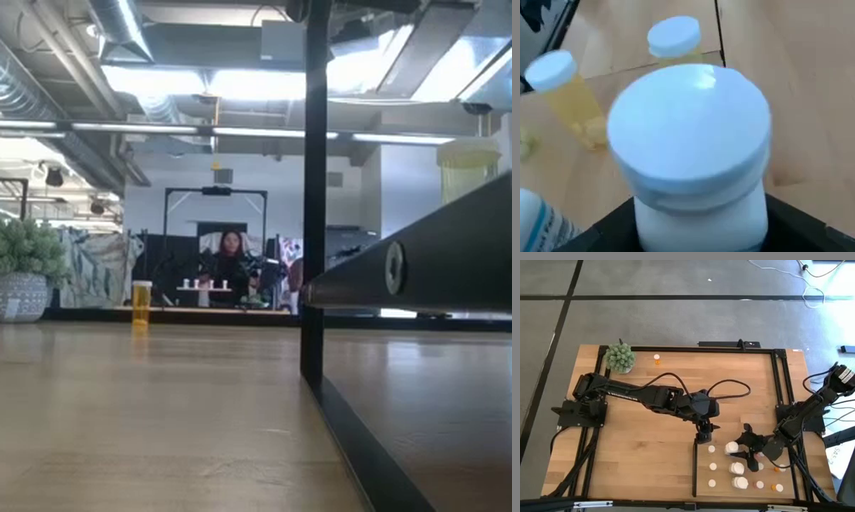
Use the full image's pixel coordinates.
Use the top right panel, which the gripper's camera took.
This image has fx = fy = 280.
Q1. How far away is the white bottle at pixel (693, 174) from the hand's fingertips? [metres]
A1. About 0.056 metres.

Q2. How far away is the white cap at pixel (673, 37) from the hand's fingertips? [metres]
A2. About 0.077 metres.

